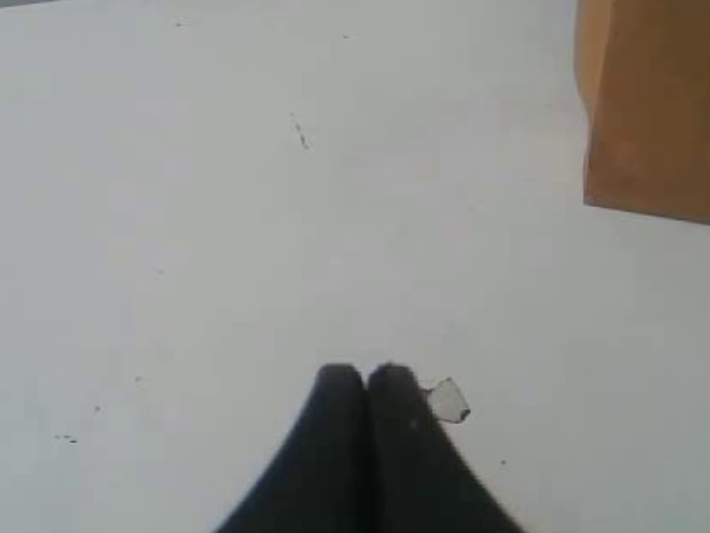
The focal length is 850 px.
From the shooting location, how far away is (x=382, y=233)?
41.3cm

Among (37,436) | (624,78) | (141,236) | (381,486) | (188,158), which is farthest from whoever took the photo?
(188,158)

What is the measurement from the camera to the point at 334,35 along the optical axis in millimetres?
593

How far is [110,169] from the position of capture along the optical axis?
1.542 ft

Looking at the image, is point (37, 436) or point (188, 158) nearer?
point (37, 436)

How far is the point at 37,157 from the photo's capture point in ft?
1.59

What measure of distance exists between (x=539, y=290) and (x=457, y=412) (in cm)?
7.9

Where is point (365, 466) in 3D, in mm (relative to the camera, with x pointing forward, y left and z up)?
(93, -1, -21)

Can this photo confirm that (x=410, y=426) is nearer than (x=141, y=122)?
Yes

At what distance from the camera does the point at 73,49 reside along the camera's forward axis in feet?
1.95

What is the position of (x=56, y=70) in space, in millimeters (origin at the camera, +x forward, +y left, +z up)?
(572, 202, 133)

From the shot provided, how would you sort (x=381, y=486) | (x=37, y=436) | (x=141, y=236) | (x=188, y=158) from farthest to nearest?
(x=188, y=158) → (x=141, y=236) → (x=37, y=436) → (x=381, y=486)

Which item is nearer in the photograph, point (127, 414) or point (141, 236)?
point (127, 414)

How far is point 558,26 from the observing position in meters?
0.58

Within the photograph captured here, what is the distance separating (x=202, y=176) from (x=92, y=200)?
2.27 inches

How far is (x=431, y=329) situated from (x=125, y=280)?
14.2 cm

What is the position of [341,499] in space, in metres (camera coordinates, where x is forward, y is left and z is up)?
(0.085, 0.001, -0.022)

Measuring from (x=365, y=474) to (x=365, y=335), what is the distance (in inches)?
10.43

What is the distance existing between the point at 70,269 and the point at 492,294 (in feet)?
0.64

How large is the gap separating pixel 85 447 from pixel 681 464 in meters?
0.21

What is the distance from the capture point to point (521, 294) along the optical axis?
37.4 centimetres

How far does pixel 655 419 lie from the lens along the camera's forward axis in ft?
1.04

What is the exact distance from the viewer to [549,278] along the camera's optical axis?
38.1 cm
